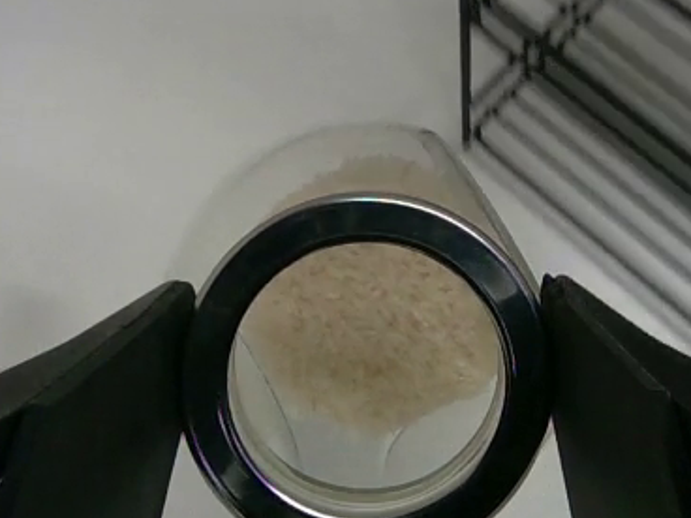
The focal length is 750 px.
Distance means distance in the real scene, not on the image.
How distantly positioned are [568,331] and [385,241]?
38 mm

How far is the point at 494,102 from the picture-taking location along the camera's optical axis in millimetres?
453

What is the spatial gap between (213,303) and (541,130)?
35.2cm

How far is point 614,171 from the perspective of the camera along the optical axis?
43.3 cm

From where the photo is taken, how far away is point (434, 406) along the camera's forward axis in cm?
15.3

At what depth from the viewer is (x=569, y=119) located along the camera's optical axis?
445mm

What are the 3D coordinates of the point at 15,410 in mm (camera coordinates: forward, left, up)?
(88, 37, -17)

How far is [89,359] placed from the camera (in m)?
0.105

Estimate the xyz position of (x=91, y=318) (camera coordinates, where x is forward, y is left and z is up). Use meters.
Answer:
(0.463, 0.153, -0.035)

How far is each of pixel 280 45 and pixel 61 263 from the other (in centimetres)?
19.7

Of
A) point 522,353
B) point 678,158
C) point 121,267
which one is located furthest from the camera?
point 121,267

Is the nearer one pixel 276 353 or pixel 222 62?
pixel 276 353

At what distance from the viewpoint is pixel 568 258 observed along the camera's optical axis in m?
0.425

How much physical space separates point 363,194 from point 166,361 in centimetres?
4.6

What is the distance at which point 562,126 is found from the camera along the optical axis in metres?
0.445

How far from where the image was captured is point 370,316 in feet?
0.502

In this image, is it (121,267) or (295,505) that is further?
(121,267)

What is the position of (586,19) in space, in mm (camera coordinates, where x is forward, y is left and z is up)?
(458, -156, 154)

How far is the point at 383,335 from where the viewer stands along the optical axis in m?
0.153

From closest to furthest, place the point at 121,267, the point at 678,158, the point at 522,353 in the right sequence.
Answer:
the point at 522,353 → the point at 678,158 → the point at 121,267

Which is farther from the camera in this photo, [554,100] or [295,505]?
[554,100]
